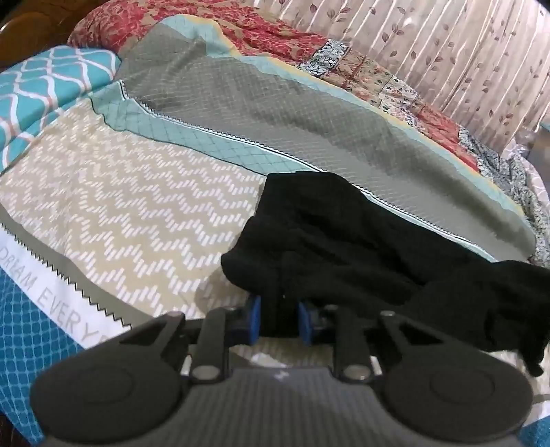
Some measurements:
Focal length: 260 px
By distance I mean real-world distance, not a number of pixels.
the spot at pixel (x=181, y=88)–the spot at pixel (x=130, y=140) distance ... 0.183 metres
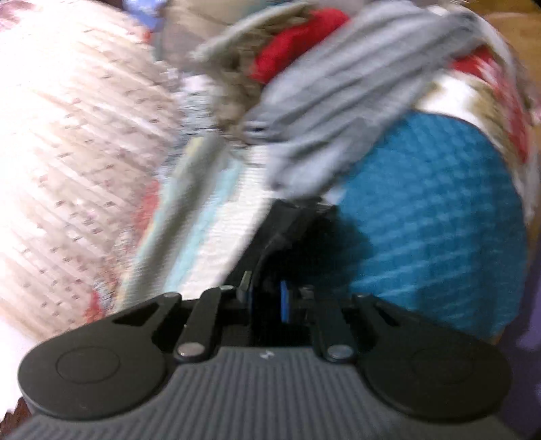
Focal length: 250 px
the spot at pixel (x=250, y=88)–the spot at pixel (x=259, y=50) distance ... 0.062 metres
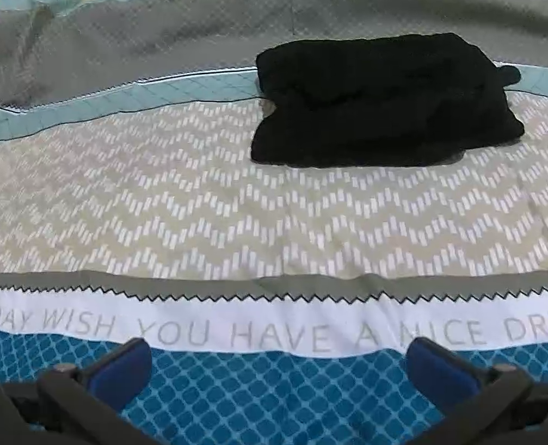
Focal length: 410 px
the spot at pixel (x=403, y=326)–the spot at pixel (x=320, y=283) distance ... 0.065 metres
